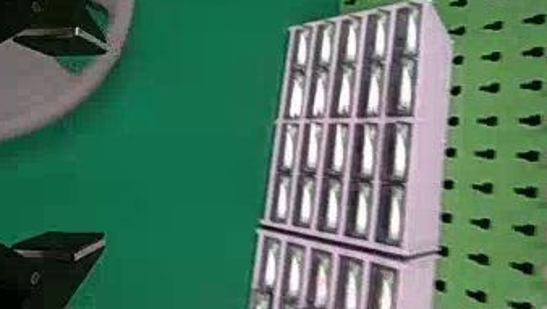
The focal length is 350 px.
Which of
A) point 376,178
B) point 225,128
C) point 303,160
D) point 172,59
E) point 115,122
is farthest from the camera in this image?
point 303,160

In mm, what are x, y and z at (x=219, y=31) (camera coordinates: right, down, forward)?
(-75, -168, 470)

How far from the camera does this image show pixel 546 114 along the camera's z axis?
1.584 feet

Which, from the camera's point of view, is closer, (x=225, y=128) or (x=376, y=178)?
(x=376, y=178)

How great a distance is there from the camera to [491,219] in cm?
50.1

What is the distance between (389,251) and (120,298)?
31.6 cm

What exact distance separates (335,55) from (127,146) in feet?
1.05

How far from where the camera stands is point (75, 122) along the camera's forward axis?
335 mm

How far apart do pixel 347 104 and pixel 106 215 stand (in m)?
0.34

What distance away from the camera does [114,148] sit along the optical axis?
1.206 feet

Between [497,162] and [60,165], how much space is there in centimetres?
55.3

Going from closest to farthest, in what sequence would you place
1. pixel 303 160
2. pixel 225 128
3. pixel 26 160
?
pixel 26 160, pixel 225 128, pixel 303 160

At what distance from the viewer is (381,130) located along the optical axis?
18.08 inches

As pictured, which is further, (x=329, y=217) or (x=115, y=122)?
(x=329, y=217)

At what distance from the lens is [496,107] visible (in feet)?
1.70

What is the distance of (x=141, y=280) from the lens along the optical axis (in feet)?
1.33

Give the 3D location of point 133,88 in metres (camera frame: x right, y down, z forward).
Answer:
(-0.156, -0.074, 0.380)

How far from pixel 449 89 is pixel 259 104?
0.970 ft

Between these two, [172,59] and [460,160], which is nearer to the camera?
[172,59]

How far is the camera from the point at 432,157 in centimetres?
49.6

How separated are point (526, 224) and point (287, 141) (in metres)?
0.34

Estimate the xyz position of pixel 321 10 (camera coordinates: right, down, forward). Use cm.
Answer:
(9.0, -27.5, 66.1)

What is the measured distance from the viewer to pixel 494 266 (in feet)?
1.61
